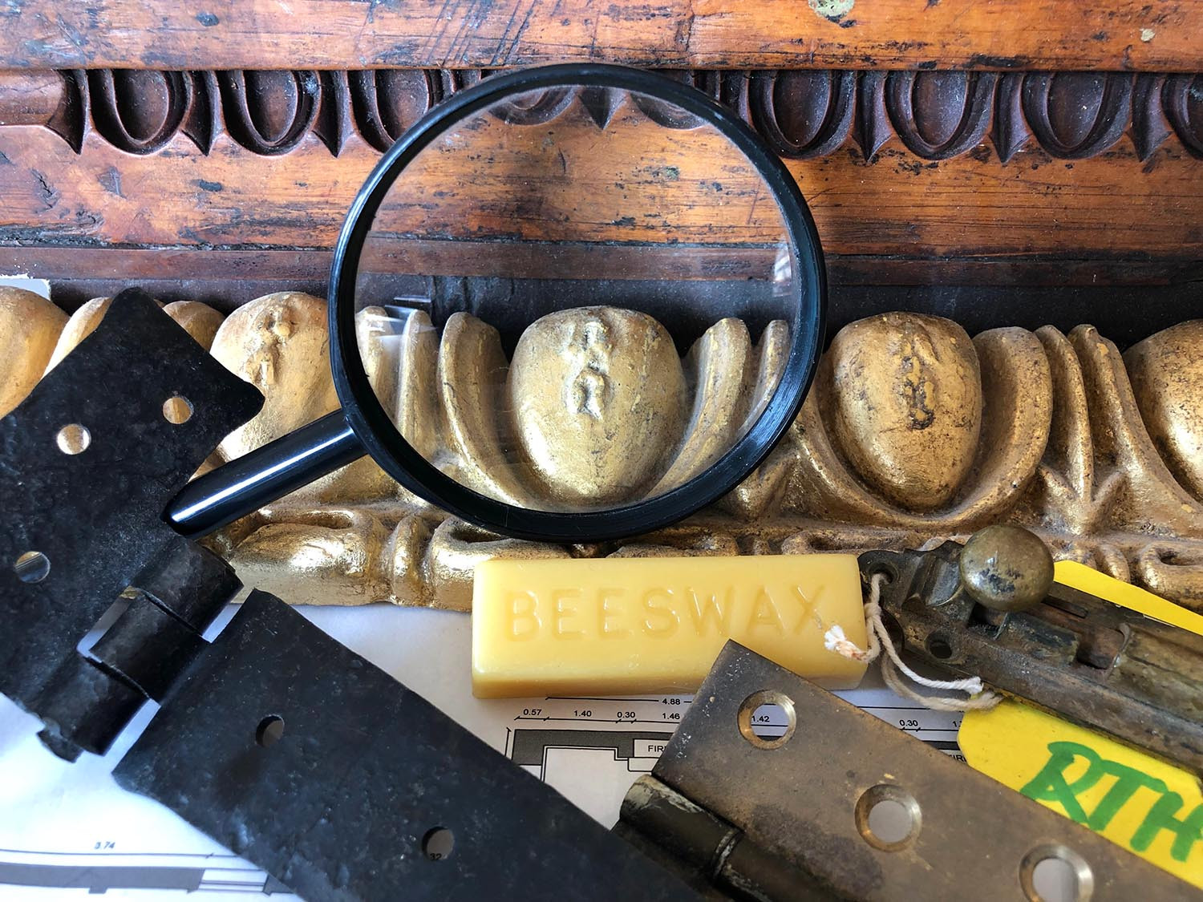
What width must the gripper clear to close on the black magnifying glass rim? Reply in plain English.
Best guess: 3.8 in.

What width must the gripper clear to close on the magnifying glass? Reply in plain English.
Best guess: 3.9 in.

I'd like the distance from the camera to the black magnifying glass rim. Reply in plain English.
It's about 8.7 in away.

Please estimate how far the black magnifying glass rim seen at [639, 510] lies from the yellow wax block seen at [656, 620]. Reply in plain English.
I'd say 0.9 in.

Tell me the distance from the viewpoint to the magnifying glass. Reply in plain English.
Maybe 9.5 in.

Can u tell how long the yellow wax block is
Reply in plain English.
I make the yellow wax block about 3.0 in.

